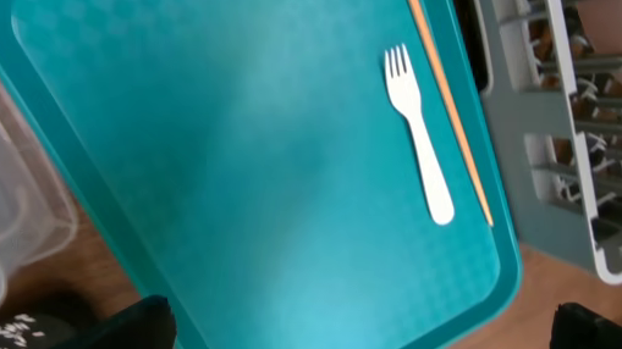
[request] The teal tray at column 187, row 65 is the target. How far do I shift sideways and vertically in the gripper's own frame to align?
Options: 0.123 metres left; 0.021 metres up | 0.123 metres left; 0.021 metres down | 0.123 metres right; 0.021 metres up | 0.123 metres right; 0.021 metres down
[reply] 0.123 metres left; 0.021 metres up
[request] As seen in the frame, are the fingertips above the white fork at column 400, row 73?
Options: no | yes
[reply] no
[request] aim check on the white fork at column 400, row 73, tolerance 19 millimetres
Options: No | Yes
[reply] No
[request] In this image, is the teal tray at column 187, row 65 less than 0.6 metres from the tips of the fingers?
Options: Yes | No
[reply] Yes
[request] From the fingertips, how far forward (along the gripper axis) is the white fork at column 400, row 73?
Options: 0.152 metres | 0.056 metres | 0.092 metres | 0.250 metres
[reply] 0.250 metres
